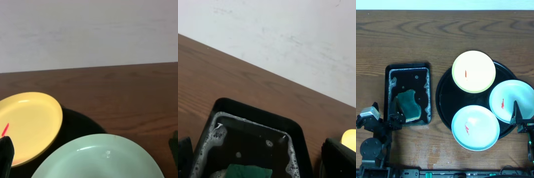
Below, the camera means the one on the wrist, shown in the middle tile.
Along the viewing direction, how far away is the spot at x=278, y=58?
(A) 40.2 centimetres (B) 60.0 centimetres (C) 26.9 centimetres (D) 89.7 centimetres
B
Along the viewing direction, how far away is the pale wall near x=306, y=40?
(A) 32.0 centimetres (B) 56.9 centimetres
B
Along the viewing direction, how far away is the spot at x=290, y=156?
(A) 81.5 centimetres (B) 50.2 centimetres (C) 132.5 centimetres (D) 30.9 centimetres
D
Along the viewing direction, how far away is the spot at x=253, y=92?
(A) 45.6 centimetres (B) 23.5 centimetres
A
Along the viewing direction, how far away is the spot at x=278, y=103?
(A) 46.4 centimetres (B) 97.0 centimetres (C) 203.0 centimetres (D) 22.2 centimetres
A
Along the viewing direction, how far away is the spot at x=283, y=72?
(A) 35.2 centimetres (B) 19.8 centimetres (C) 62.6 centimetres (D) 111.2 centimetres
C
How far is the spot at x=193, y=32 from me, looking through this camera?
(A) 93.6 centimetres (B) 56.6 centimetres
B
